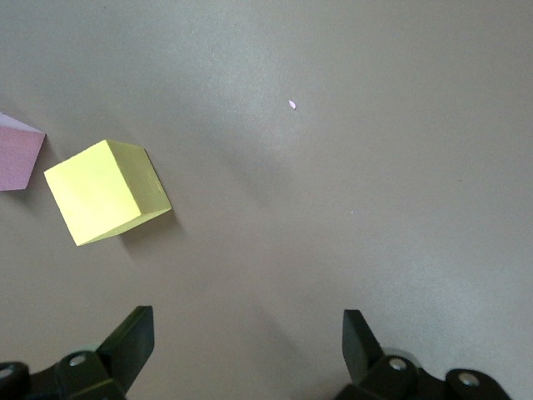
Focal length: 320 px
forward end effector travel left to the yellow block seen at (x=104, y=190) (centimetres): 8
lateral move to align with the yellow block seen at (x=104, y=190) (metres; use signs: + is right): -0.11
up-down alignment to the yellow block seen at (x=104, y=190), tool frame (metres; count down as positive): -0.06
